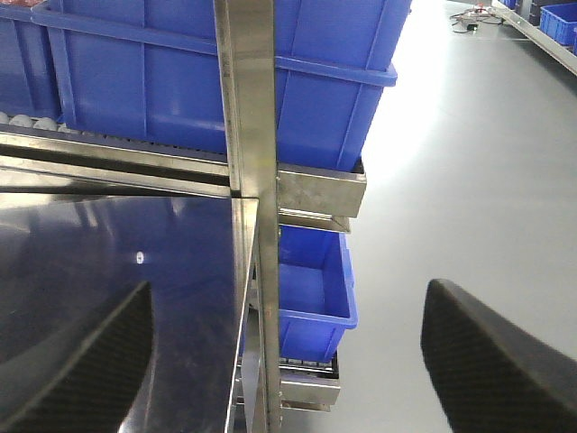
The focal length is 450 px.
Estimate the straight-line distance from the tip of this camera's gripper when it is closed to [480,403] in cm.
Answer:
5.0

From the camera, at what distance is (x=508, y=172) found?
214.3 centimetres

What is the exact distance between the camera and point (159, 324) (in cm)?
43.4

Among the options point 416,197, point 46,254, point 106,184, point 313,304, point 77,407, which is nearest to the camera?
point 77,407

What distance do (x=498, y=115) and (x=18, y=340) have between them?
2772mm

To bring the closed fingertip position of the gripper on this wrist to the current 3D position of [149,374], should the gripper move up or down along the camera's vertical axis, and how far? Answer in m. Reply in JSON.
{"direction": "down", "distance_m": 0.121}

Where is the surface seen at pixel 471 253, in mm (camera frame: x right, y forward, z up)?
(696, 1689, -200)

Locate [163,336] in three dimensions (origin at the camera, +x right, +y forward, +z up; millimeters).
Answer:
(-116, 422, -128)

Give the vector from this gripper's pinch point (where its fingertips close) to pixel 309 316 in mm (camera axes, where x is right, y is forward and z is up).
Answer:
(48, 814, -211)

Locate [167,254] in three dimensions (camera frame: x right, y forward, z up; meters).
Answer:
(-0.138, 0.515, -0.062)

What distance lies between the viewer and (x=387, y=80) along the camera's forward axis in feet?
1.968

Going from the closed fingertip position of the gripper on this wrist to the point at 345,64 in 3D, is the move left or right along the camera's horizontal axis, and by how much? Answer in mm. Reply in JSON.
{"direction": "right", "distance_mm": 79}

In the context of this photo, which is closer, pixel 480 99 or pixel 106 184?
pixel 106 184

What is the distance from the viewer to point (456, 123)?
8.399 ft

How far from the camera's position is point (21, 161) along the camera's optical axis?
24.27 inches

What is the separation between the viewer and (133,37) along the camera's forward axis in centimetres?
56.7

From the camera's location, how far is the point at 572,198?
197.8 cm

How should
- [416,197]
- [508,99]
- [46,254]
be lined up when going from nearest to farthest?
[46,254], [416,197], [508,99]

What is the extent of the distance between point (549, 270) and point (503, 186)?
53.6 centimetres

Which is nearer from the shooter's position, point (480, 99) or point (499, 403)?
point (499, 403)

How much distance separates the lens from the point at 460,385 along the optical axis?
3.93 inches

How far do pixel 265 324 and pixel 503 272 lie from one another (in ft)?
3.774

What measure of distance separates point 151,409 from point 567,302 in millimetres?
1556

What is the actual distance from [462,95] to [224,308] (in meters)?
2.804

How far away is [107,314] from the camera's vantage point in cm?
9.5

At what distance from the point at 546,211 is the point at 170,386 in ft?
6.369
